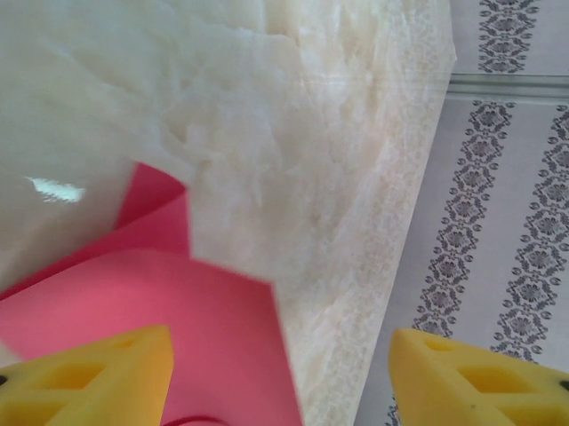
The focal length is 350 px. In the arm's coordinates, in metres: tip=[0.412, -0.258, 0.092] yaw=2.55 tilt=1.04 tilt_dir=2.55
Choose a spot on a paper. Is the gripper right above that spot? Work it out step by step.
Paper: pixel (116, 287)
Going straight down, the gripper lands at: (108, 262)
Offset right in the picture: about 0.000 m
Offset up in the picture: about -0.011 m
Picture right, in the arm's axes = (cos(yaw), sin(yaw)) = (cos(2.55), sin(2.55)) = (-0.830, 0.558)
Picture up, in the arm's axes = (-sin(yaw), cos(yaw)) = (-0.558, -0.830)
Move = offset right * picture right + offset up * picture up = 0.000 * (-0.830, 0.558) + (-0.011) * (-0.558, -0.830) = (0.006, 0.009) m
Goal = tip + move = (0.412, -0.258) + (0.006, 0.009) = (0.418, -0.249) m
Length of the move = sqrt(0.006^2 + 0.009^2) = 0.011 m
Lined up (within 0.02 m)? 0.011 < 0.02, so yes
